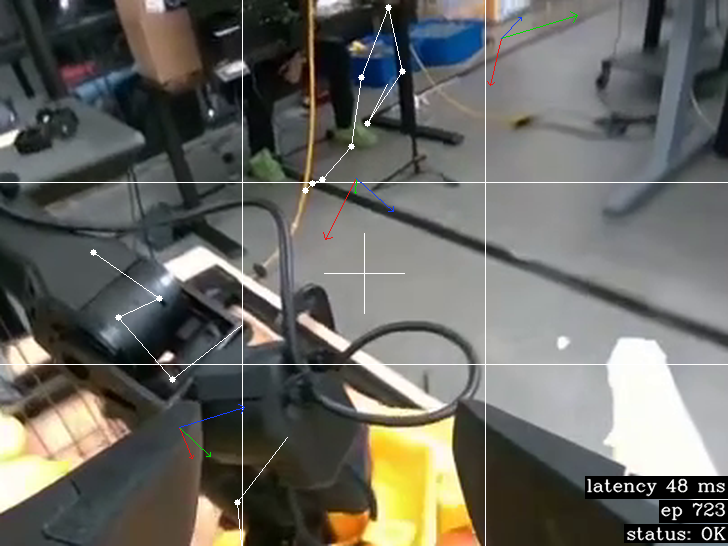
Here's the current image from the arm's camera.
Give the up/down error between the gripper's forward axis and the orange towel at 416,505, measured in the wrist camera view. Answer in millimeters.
220 down
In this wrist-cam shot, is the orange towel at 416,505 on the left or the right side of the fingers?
right
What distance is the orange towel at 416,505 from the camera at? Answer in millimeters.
433
